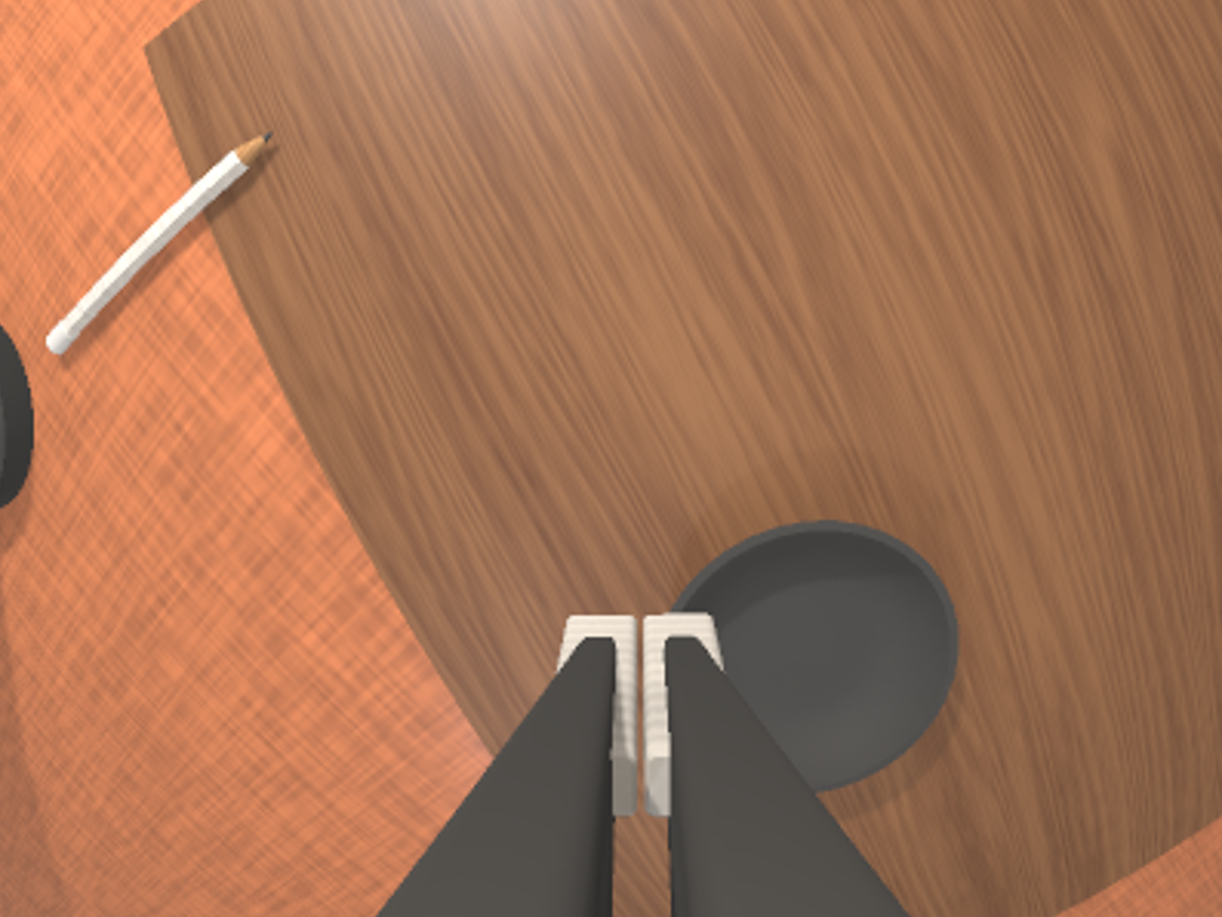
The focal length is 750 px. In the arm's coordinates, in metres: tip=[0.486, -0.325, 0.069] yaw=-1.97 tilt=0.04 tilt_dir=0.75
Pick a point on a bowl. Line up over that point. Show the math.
Bowl: at (832, 641)
Where the gripper would land: (653, 456)
Gap right in the image: about 0.060 m
Gap up in the image: about -0.062 m
Image right, in the arm's axes = (cos(yaw), sin(yaw)) = (cos(-1.97), sin(-1.97)) = (-0.389, -0.921)
Image up, in the arm's axes = (-sin(yaw), cos(yaw)) = (0.921, -0.389)
Move = gap right * image right + gap up * image up = 0.060 * (-0.389, -0.921) + (-0.062) * (0.921, -0.389) = (-0.080, -0.031) m
Goal = tip + move = (0.486, -0.325) + (-0.080, -0.031) = (0.406, -0.356) m
Distance to move = sqrt((-0.080)^2 + (-0.031)^2) = 0.086 m
Lined up to begin with (within 0.02 m)? 0.086 >= 0.02, so no
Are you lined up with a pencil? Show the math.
Pencil: at (155, 241)
Where the gripper would land: (653, 456)
Gap right in the image: about -0.170 m
Gap up in the image: about 0.076 m
Image right, in the arm's axes = (cos(yaw), sin(yaw)) = (cos(-1.97), sin(-1.97)) = (-0.389, -0.921)
Image up, in the arm's axes = (-sin(yaw), cos(yaw)) = (0.921, -0.389)
Move = gap right * image right + gap up * image up = -0.170 * (-0.389, -0.921) + 0.076 * (0.921, -0.389) = (0.136, 0.127) m
Goal = tip + move = (0.486, -0.325) + (0.136, 0.127) = (0.622, -0.198) m
Distance to move = sqrt(0.136^2 + 0.127^2) = 0.186 m
Lined up (within 0.02 m)? 0.186 >= 0.02, so no
